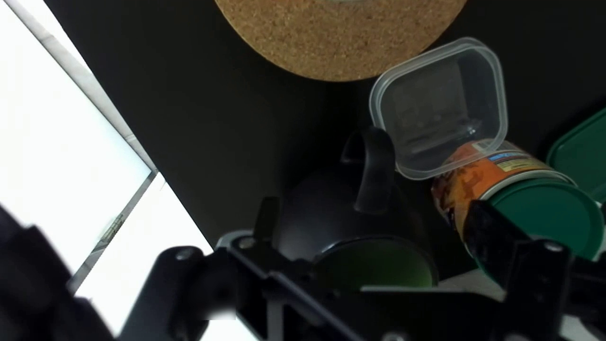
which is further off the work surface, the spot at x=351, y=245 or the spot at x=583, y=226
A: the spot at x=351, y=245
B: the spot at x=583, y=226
A
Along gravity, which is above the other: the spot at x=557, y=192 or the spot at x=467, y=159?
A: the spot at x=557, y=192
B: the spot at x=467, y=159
A
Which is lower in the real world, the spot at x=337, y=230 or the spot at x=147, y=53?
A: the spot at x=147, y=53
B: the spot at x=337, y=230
A
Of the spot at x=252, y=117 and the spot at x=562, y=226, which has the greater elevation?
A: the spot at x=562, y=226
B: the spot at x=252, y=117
A
